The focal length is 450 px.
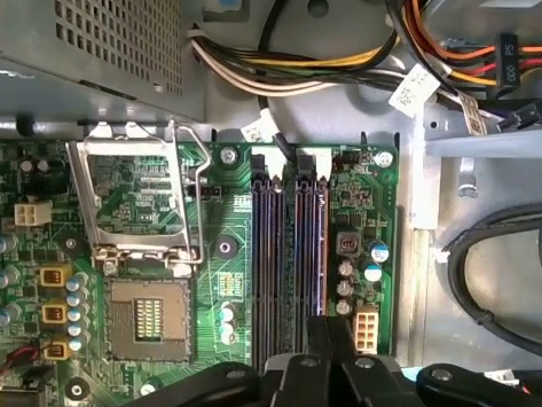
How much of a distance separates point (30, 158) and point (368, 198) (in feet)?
0.523

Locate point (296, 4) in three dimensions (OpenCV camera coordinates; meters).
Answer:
(0.012, -0.093, 0.211)

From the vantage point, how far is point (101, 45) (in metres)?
0.108

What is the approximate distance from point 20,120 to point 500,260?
9.80 inches

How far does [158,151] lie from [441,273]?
0.488 ft

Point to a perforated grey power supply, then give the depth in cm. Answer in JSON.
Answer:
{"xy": [89, 7], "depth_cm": 10.2}

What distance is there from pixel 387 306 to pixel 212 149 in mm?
112

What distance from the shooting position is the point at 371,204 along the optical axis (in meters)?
0.210

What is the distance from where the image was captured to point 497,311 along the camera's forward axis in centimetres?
22.8

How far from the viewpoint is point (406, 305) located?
0.739 ft

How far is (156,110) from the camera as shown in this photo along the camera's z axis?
0.508 ft

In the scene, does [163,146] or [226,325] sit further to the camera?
[226,325]

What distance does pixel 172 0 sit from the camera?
0.544ft

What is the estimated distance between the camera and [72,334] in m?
0.218

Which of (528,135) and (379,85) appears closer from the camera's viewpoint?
(528,135)

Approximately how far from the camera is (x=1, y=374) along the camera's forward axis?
229 mm

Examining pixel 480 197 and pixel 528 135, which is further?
pixel 480 197

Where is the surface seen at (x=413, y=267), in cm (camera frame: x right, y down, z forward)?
(7.1, 3.2, 22.3)

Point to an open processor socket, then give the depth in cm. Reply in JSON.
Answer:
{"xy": [151, 318], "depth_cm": 22.2}
